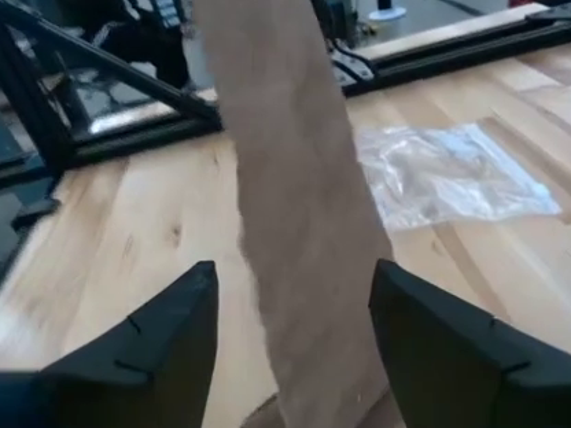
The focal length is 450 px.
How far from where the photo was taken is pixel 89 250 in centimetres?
44.2

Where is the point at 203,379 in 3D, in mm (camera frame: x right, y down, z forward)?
(-16, 31, 84)

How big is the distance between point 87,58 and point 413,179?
418 mm

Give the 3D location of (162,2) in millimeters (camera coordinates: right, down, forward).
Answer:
(-544, -939, 1916)

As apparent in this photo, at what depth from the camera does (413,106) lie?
1.762 feet

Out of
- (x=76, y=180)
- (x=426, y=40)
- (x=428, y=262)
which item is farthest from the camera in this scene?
(x=426, y=40)

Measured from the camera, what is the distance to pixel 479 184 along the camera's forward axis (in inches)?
15.47

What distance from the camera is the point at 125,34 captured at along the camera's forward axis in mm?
2146

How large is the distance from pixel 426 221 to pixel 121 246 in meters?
0.288

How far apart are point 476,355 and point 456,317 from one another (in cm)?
1.0

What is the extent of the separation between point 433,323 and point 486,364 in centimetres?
1.5

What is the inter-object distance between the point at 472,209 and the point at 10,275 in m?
0.443

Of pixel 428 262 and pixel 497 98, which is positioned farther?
pixel 497 98

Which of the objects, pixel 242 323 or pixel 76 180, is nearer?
pixel 242 323

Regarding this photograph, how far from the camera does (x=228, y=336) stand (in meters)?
0.318

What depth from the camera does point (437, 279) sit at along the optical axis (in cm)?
32.2

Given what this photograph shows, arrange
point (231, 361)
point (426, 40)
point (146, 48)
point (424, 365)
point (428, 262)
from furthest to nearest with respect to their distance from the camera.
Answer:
point (146, 48) → point (426, 40) → point (428, 262) → point (231, 361) → point (424, 365)

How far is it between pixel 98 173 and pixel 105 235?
15.8 centimetres

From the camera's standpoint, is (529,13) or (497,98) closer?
(497,98)

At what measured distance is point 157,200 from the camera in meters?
0.490

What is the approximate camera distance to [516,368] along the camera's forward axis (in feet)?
0.199

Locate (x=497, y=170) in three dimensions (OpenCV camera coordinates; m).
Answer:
(0.187, -0.038, 0.404)

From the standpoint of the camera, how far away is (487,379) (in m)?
0.064
